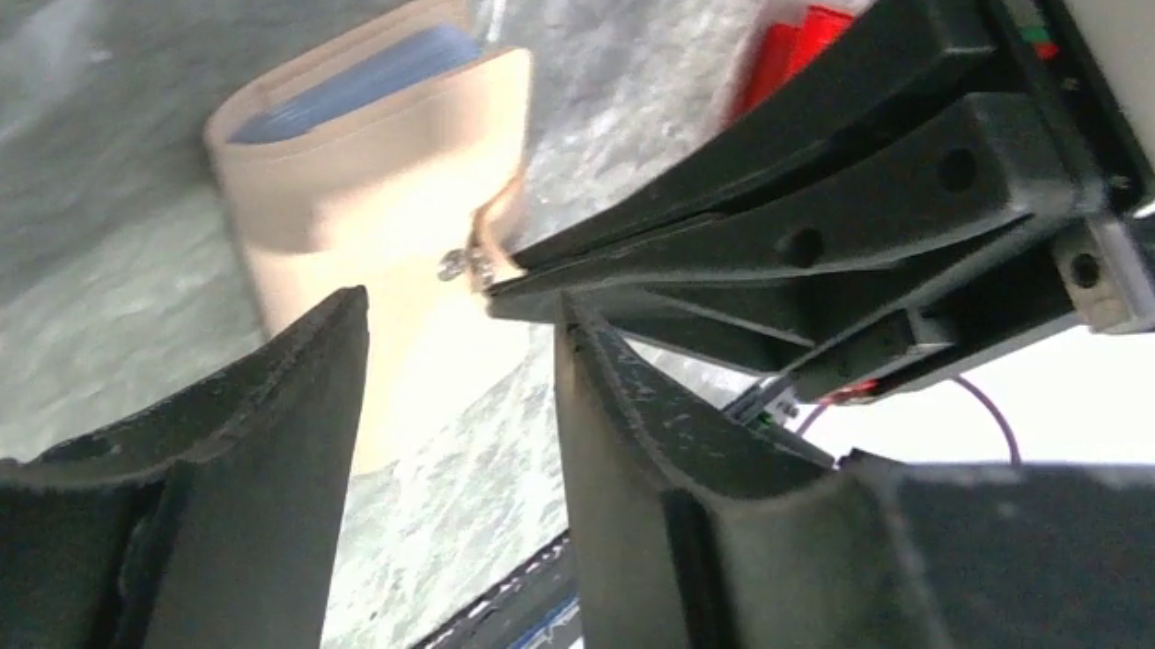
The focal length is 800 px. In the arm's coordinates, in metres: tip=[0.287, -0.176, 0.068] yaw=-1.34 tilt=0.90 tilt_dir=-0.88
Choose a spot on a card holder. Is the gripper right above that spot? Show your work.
Card holder: pixel (365, 148)
Going straight down, the gripper lands at: (339, 238)
Gap right in the picture ≈ 0.008 m
Gap up in the picture ≈ 0.018 m
Picture right, in the arm's axes = (cos(yaw), sin(yaw)) = (cos(-1.34), sin(-1.34)) = (0.229, -0.973)
Picture up, in the arm's axes = (-sin(yaw), cos(yaw)) = (0.973, 0.229)
Move = gap right × picture right + gap up × picture up = 0.008 × (0.229, -0.973) + 0.018 × (0.973, 0.229) = (0.019, -0.004) m
New position = tip + move = (0.287, -0.176) + (0.019, -0.004) = (0.306, -0.180) m
Length of the move = √(0.019² + (-0.004)²) = 0.019 m
Lined up (within 0.02 m)? 0.019 < 0.02, so yes
